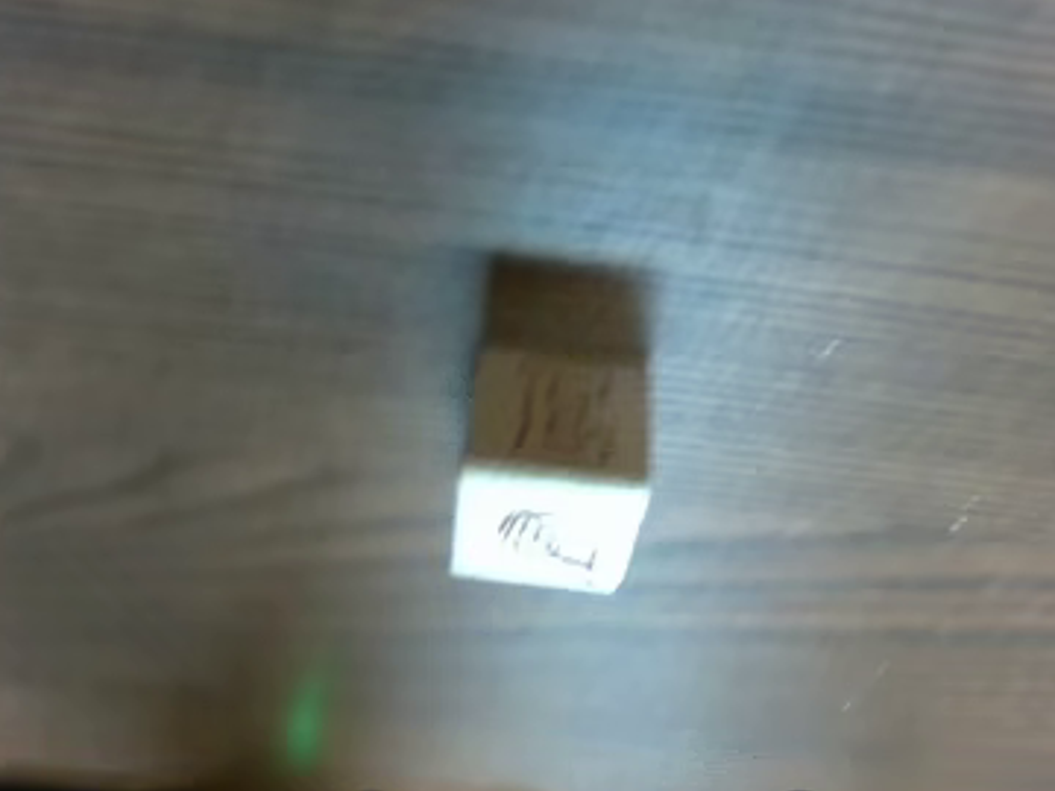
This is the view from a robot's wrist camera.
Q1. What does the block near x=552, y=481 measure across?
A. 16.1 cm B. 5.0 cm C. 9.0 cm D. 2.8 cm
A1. D

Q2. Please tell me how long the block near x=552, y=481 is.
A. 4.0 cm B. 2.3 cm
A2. A

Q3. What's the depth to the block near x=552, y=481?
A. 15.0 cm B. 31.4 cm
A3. A

